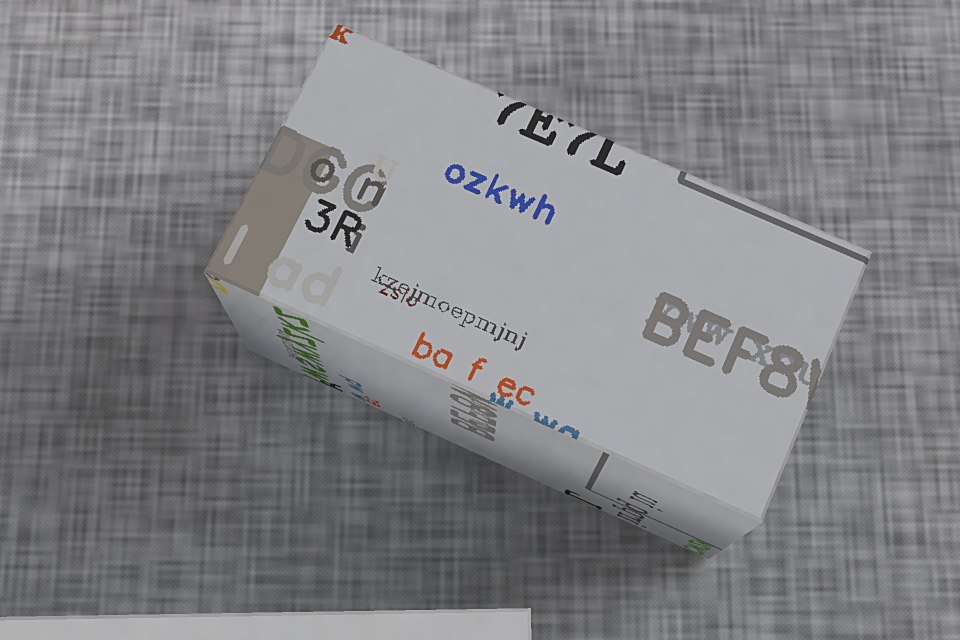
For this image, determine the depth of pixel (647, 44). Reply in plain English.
From where the picture was taken, pixel (647, 44) is about 44.1 cm away.
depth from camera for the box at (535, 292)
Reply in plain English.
The camera is separated from the box at (535, 292) by 34.3 cm.
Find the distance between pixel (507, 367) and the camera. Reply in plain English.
From the lens, pixel (507, 367) is about 33.8 cm away.
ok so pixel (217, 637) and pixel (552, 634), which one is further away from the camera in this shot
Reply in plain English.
Of the two, pixel (217, 637) and pixel (552, 634), the farther is pixel (552, 634).
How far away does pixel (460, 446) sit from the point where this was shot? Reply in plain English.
Relative to the camera, pixel (460, 446) sits at a depth of 40.9 cm.
